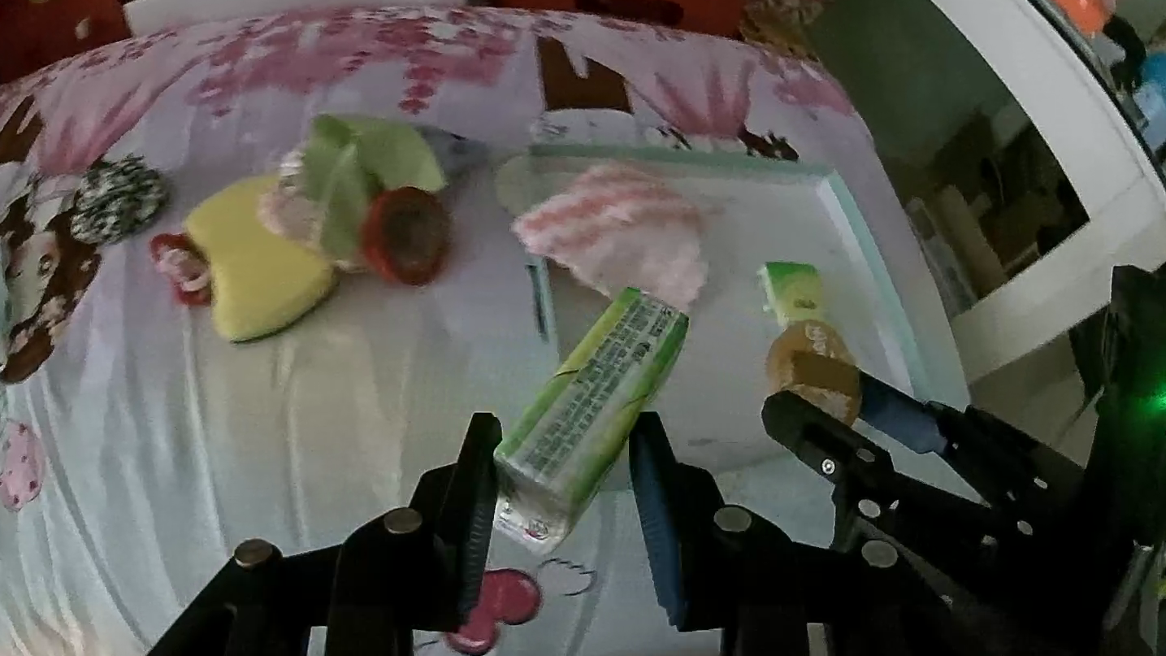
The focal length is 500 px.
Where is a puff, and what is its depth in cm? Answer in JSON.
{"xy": [810, 362], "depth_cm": 17.4}
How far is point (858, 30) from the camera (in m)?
0.932
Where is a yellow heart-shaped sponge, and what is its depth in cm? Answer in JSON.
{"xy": [262, 270], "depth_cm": 24.4}
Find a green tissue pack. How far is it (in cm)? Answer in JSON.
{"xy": [591, 400], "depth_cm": 11.0}
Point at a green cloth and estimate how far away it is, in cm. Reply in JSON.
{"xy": [359, 155], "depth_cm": 27.7}
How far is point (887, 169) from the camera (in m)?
1.324
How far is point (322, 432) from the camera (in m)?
0.243
